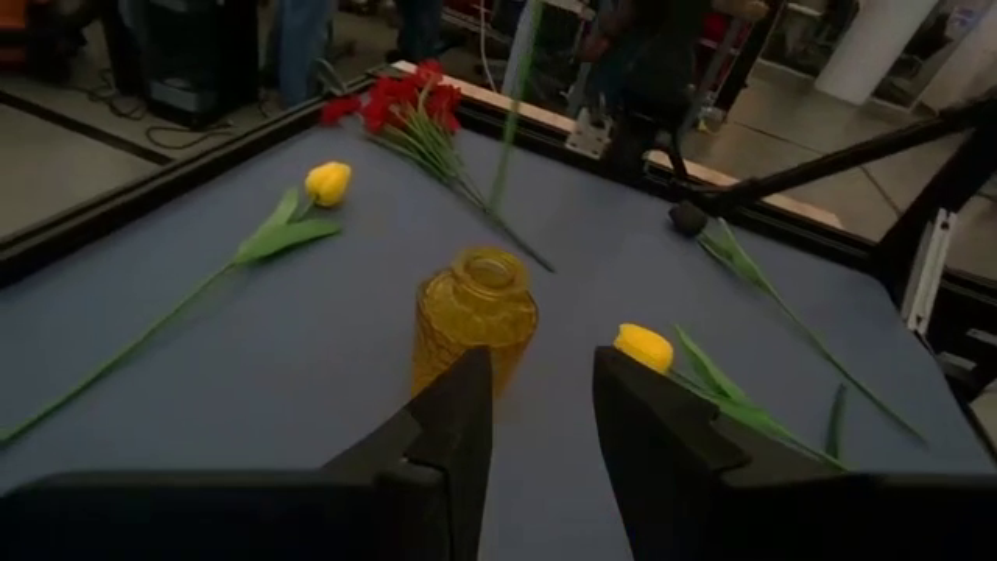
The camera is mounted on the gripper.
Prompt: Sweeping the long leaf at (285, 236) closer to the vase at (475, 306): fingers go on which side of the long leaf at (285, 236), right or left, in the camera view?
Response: Left

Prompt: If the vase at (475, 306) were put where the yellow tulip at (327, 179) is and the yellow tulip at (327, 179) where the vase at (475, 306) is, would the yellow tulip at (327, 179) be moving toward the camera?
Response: Yes

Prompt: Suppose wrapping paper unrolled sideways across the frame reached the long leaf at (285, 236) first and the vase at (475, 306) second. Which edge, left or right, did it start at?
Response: Left

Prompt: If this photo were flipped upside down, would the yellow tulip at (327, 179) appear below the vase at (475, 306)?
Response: Yes

